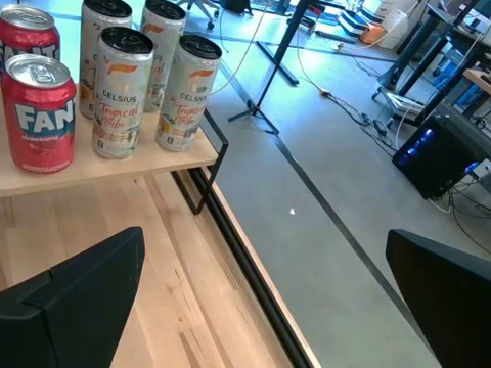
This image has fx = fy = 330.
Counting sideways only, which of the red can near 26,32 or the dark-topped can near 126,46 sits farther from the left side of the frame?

the dark-topped can

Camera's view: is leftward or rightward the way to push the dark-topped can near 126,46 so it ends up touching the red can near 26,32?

leftward

